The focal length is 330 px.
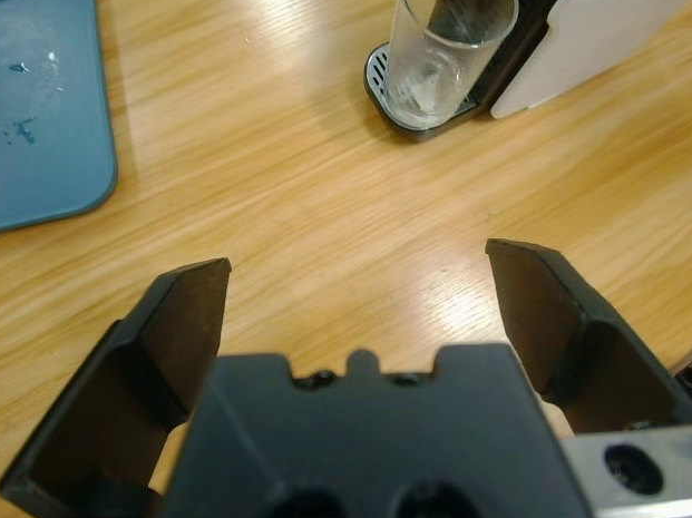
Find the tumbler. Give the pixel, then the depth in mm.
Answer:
(440, 51), 205 mm

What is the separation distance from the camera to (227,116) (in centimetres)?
29.1

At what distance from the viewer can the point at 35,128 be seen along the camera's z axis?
0.891ft

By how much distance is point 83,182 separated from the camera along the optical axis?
0.27 meters

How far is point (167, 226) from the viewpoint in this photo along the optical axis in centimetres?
26.7

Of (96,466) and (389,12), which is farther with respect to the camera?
(389,12)

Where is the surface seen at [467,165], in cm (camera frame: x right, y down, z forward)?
(10.9, -8.3, 30.1)

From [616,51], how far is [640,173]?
0.367ft

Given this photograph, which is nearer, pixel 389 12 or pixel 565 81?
pixel 565 81

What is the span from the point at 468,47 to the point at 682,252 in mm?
292

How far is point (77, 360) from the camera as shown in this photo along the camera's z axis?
9.40 inches

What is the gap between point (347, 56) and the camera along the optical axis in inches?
12.35

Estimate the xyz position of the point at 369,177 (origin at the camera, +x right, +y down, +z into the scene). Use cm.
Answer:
(2.0, -7.0, 29.0)

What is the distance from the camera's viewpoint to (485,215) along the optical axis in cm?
29.2

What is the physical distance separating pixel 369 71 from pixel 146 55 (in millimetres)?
192

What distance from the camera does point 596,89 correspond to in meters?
0.33

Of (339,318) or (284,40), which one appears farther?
(284,40)

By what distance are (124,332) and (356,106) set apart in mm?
281
